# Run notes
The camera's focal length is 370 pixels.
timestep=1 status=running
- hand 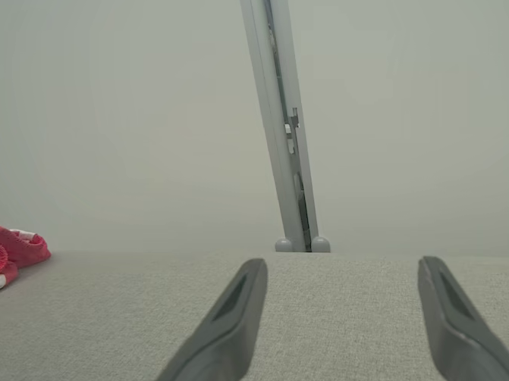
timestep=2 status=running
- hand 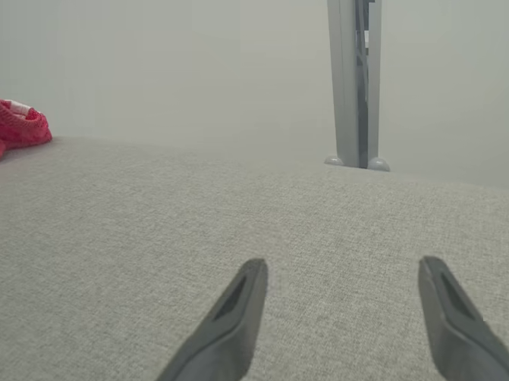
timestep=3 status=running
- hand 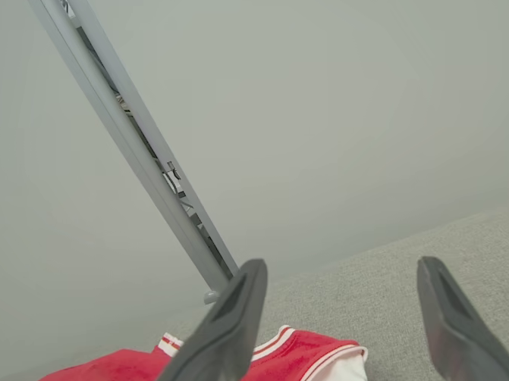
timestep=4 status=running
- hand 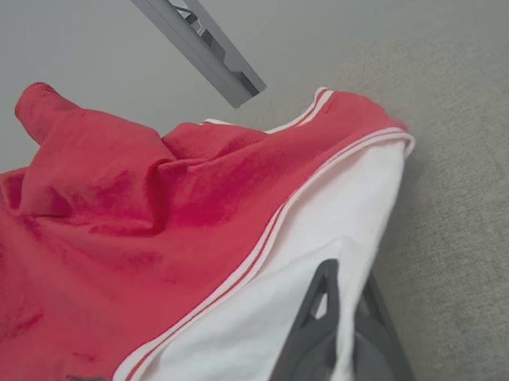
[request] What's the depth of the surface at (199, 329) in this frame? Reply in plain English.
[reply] I'd say 13.9 centimetres.
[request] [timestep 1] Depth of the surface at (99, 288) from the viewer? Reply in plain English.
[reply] Its depth is about 45.5 centimetres.
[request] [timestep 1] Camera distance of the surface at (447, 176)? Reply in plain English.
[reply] It's 59.1 centimetres away.
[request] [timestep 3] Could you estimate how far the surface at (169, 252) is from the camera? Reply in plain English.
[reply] 74.3 centimetres from the camera.
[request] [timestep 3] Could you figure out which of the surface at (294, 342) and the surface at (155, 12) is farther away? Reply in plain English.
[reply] The surface at (155, 12) is further.
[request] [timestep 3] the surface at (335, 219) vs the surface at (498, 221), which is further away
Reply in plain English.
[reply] The surface at (335, 219), I'd say.
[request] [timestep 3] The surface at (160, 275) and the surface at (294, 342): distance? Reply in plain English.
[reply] The distance is about 54.0 centimetres.
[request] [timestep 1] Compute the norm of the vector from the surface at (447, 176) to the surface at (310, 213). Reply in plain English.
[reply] Roughly 27.0 centimetres in a straight line.
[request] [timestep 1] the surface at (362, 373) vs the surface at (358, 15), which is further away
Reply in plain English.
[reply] The farther one is the surface at (358, 15).
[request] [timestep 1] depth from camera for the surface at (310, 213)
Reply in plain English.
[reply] Approximately 73.4 centimetres.
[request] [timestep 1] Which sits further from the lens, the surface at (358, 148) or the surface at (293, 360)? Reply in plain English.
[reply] The surface at (358, 148) is more distant.
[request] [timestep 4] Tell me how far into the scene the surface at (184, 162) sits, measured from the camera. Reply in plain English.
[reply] 20.6 centimetres.
